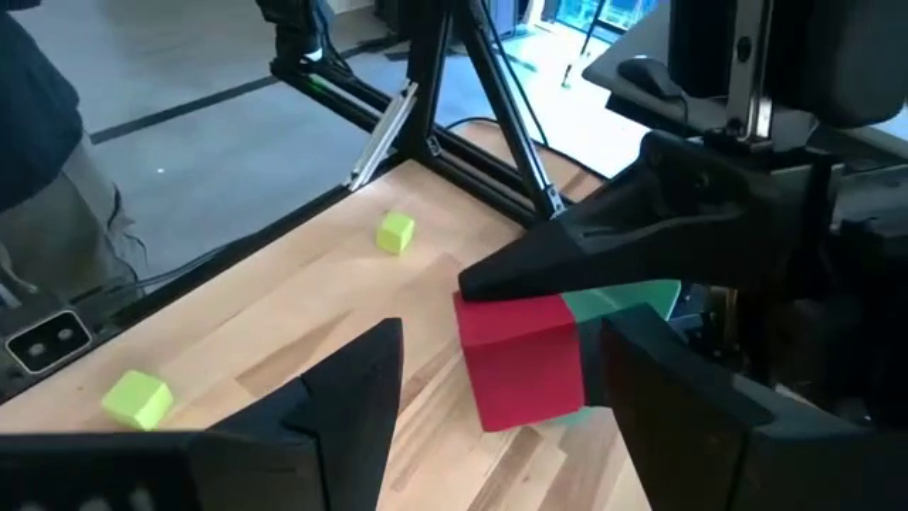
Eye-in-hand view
Where along the depth axis is the red block seen at (518, 332), counting from the camera? Reply in plain English.
Estimated at 11.9 centimetres.
Hey, how wide's the red block seen at (518, 332)? Reply in plain English.
It measures about 2.9 centimetres.
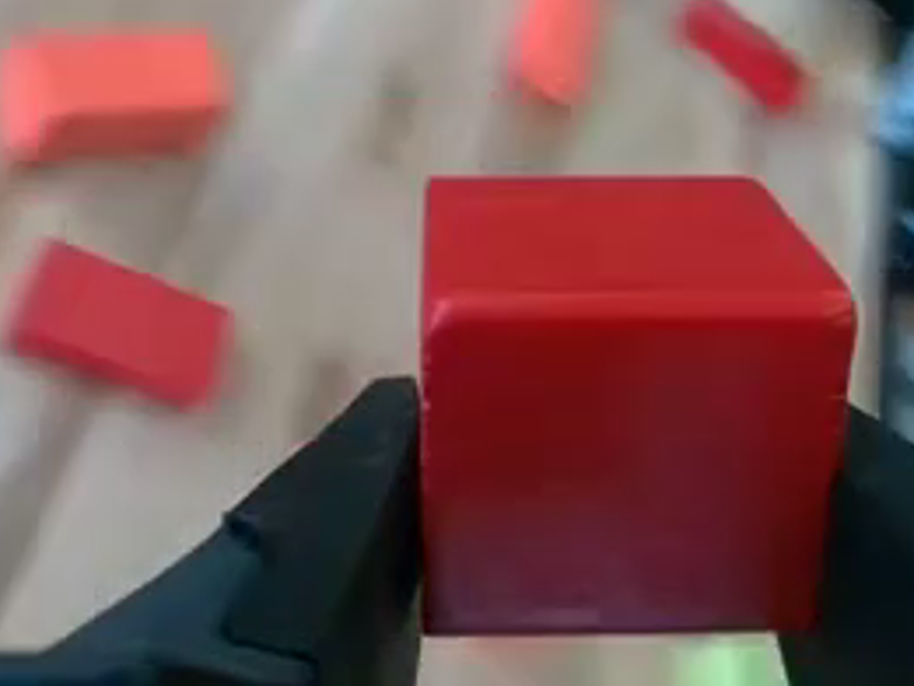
Where along the depth axis is the orange cube seen at (562, 8), counting from the camera? Reply in plain English.
Estimated at 50.8 centimetres.
Hey, how wide's the red cube seen at (639, 302)? Reply in plain English.
It measures about 3.1 centimetres.
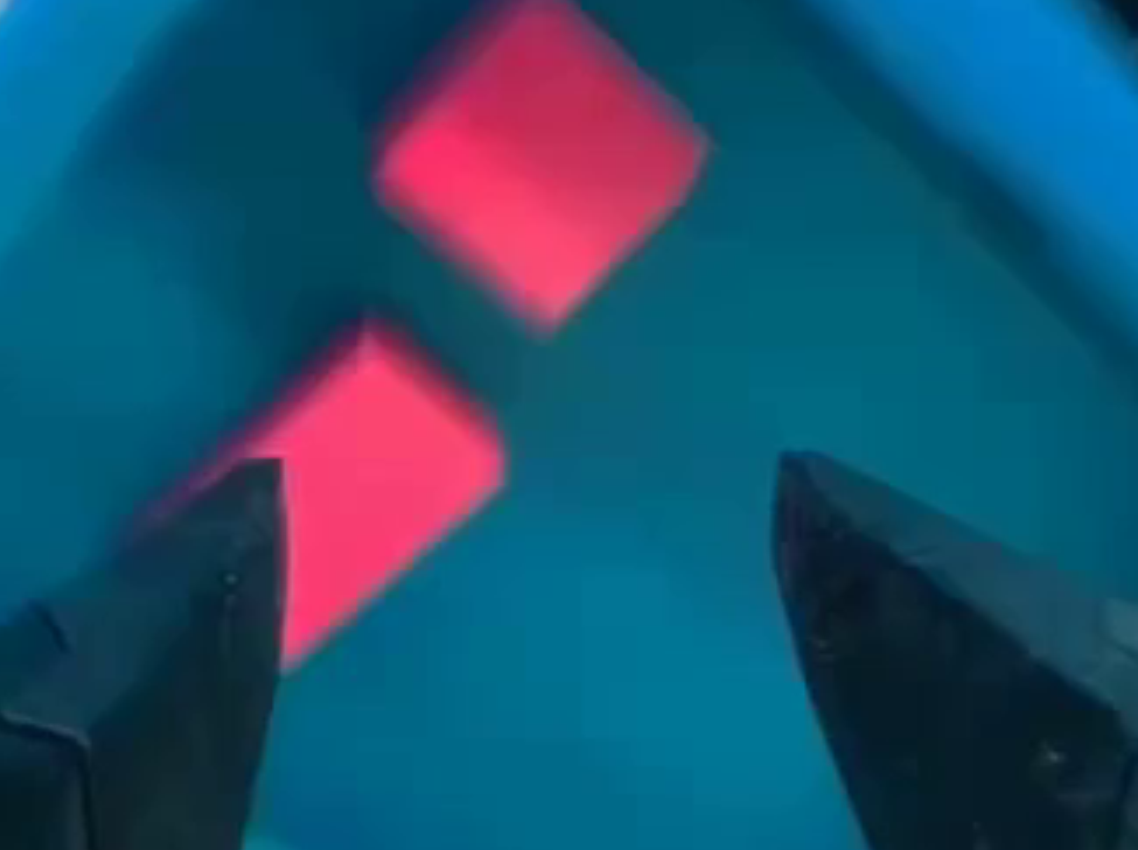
Where along the depth axis is the red block seen at (540, 152), counting from the camera? Reply in plain English.
Estimated at 14.0 centimetres.
